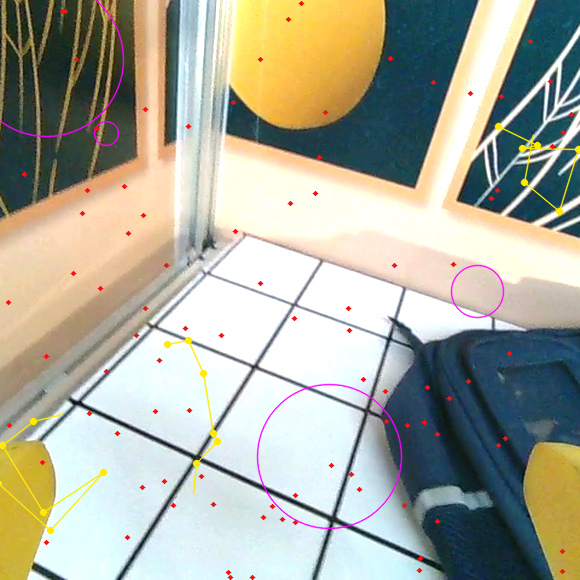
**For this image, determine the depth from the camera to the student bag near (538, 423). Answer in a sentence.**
Relative to the camera, the student bag near (538, 423) sits at a depth of 328 mm.

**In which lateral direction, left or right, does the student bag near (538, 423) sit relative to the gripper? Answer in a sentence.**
In this image, the student bag near (538, 423) sits on the gripper's right.

